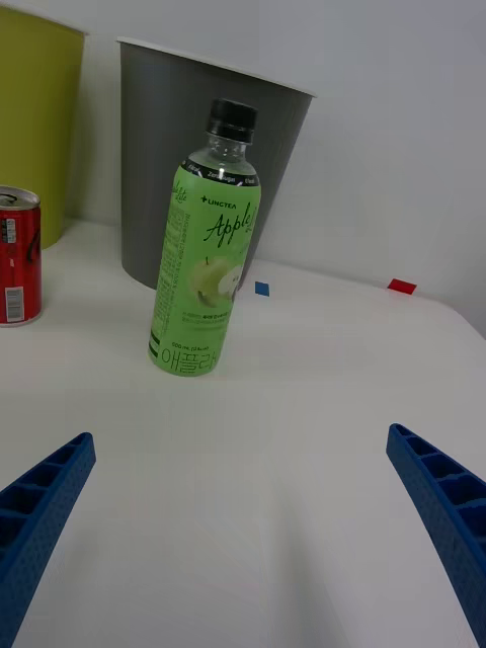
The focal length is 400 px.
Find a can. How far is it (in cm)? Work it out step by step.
Position in the image: (20, 281)
Edges: (20, 189), (20, 324)
Size in pixels = 324 - 189 = 135 px
Physical size ~ 11.0 cm
Depth = focal length * physical size / size in pixels = 400 * 11.0 / 135 = 32.6 cm
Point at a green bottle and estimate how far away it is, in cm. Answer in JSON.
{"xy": [213, 210], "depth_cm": 25.9}
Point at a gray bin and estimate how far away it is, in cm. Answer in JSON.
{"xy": [164, 108], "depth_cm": 34.5}
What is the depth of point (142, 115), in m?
0.360
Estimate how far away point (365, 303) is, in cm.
57.1
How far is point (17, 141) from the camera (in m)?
0.379
